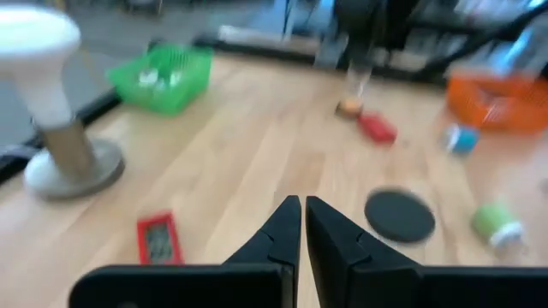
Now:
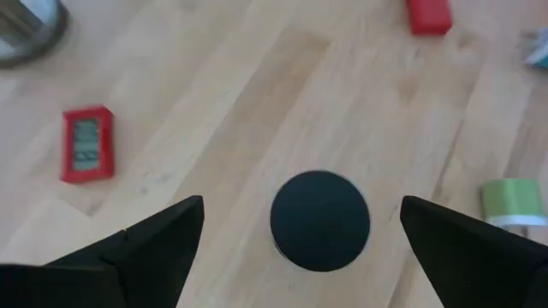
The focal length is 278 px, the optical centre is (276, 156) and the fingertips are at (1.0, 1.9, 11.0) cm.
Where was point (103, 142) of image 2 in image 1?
[174, 237]
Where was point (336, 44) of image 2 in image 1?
[330, 154]
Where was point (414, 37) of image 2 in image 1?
[377, 144]
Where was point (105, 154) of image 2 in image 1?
[176, 248]
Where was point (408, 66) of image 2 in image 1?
[381, 161]
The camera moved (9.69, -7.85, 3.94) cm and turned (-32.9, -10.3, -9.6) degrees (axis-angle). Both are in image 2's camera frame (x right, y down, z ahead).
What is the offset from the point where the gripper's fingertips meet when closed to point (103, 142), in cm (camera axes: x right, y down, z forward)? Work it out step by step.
In image 1: (174, 237)
Lens distortion: small
With the camera's turn undone = (174, 237) rotated by (32.9, 10.3, 9.6) degrees = (229, 59)
Parallax in x = 229 - 103 = 126 px
Pixels from centre = 229 - 276 = -47 px
Depth = (focal length × move right - pixels from centre × move ahead) / parallax = (278 × 9.69 - (-47) × 3.94) / 126 = (2693.82 - (-185.18)) / 126 = 2879 / 126 = 22.8 cm
Right of the camera ≈ -14.3 cm
Down from the camera ≈ -1.2 cm
Offset = (right, down, depth) - fingertips = (-14.3, -1.2, 22.8) - (1.0, 1.9, 11.0) = (-15.3, -3.1, 11.8) cm
Is that point where the fingertips would close? no
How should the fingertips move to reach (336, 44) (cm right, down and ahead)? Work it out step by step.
In image 1: (330, 154)
Lens distortion: small
With the camera's turn undone = (330, 154) rotated by (32.9, 10.3, 9.6) degrees = (417, -14)
Parallax in x = 417 - 336 = 81 px
Pixels from centre = 417 - 276 = 141 px
Depth = (focal length × move right - pixels from centre × move ahead) / parallax = (278 × 9.69 - 141 × 3.94) / 81 = (2693.82 - 555.54) / 81 = 2138.28 / 81 = 26.4 cm
Right of the camera ≈ 5.8 cm
Down from the camera ≈ -10.7 cm
Offset = (right, down, depth) - fingertips = (5.8, -10.7, 26.4) - (1.0, 1.9, 11.0) = (4.8, -12.6, 15.4) cm
Is that point where the fingertips would close? no
